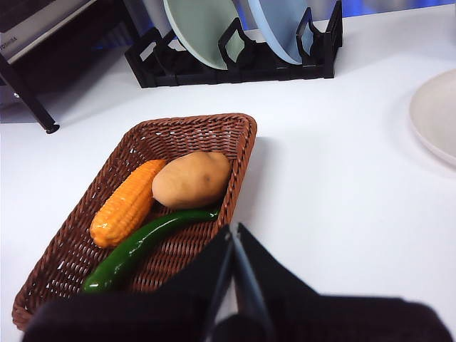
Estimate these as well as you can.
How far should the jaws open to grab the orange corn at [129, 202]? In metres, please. 0.048 m
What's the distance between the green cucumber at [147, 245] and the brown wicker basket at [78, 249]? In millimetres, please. 82 mm
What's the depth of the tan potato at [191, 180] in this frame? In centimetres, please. 34.5 cm
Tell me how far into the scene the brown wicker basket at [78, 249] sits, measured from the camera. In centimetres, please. 36.2 cm
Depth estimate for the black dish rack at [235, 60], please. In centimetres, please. 62.7 cm
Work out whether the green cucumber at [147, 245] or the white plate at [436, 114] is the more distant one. The white plate
